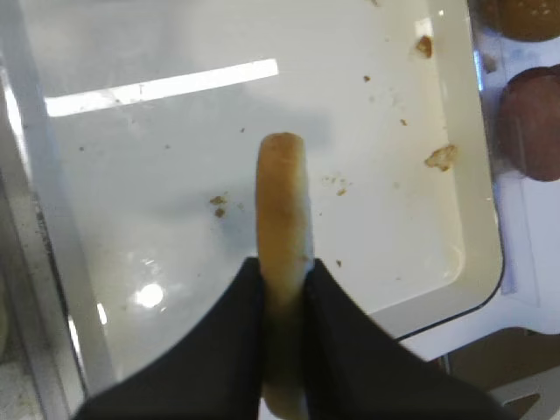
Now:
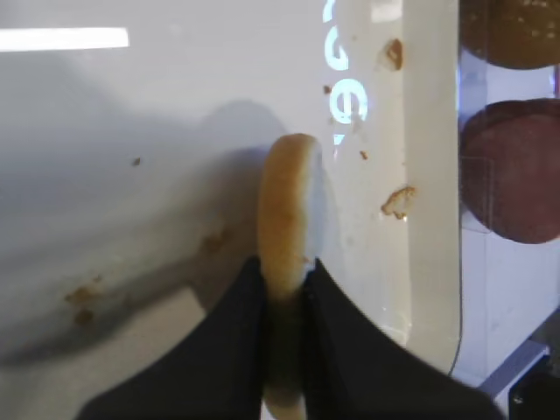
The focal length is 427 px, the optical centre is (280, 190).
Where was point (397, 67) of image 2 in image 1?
[428, 56]
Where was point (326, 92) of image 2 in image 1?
[366, 80]
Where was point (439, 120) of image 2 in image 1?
[466, 90]
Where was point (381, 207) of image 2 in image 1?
[425, 161]
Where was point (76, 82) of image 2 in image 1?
[211, 90]
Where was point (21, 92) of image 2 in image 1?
[187, 97]
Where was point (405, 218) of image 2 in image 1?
[449, 170]
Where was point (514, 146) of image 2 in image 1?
[531, 103]
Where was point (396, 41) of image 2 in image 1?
[424, 37]
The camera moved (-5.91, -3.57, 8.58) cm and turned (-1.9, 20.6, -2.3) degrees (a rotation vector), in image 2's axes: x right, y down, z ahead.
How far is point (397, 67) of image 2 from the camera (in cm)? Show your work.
Same point in image 1: (428, 56)
Lens distortion: small
With the camera's turn undone = (428, 56) rotated by (1.9, -20.6, 2.3) degrees = (275, 51)
Parallax in x = 275 - 397 = -122 px
Pixels from centre = 275 - 280 = -5 px
Depth = (focal length * move right - pixels from centre * move ahead) / parallax = (427 * (-5.91) - (-5) * 8.58) / (-122) = (-2523.57 - (-42.9)) / (-122) = -2480.67 / (-122) = 20.3 cm
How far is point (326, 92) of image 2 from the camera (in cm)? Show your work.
Same point in image 1: (366, 80)
Lens distortion: small
With the camera's turn undone = (366, 80) rotated by (1.9, -20.6, 2.3) degrees = (216, 66)
Parallax in x = 216 - 326 = -110 px
Pixels from centre = 216 - 280 = -64 px
Depth = (focal length * move right - pixels from centre * move ahead) / parallax = (427 * (-5.91) - (-64) * 8.58) / (-110) = (-2523.57 - (-549.12)) / (-110) = -1974.45 / (-110) = 17.9 cm
